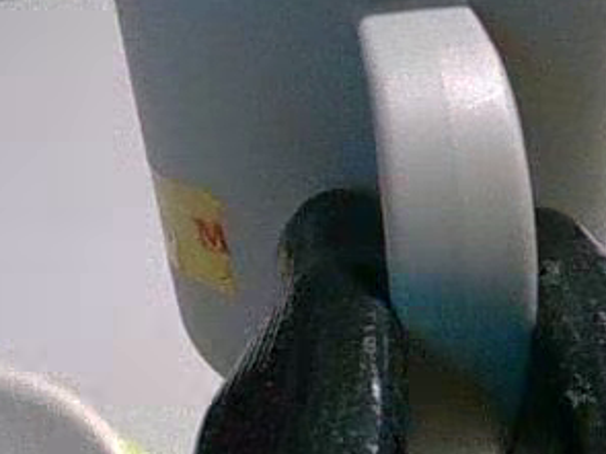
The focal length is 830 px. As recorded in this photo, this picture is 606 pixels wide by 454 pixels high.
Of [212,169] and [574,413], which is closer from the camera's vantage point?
[574,413]

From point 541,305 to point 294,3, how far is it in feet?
0.140

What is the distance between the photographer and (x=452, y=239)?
0.067m

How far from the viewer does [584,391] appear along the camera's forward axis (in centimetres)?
6.3

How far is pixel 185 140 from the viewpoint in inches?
4.54

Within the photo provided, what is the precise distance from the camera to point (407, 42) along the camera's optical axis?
78 mm

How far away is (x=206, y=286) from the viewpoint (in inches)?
5.15

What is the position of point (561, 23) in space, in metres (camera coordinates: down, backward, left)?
(-0.024, -0.096, -0.031)

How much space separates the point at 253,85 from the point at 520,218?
1.73 inches

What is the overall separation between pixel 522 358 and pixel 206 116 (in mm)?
56

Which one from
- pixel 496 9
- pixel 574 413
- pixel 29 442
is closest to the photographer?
pixel 574 413

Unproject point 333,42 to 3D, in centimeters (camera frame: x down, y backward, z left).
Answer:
(-2.1, -9.2, -0.3)

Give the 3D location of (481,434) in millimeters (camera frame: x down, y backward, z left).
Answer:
(19, -77, -16)

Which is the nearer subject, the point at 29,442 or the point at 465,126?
the point at 465,126

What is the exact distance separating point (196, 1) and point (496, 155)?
47 millimetres

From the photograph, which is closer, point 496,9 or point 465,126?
point 465,126

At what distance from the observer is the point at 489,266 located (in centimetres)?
6.8

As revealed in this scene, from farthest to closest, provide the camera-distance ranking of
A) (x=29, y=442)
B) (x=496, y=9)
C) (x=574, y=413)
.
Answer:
(x=29, y=442), (x=496, y=9), (x=574, y=413)

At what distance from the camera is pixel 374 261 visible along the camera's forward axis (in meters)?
0.078

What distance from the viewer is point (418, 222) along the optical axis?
68 millimetres

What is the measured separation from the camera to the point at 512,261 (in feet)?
0.223

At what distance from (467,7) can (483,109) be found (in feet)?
0.061
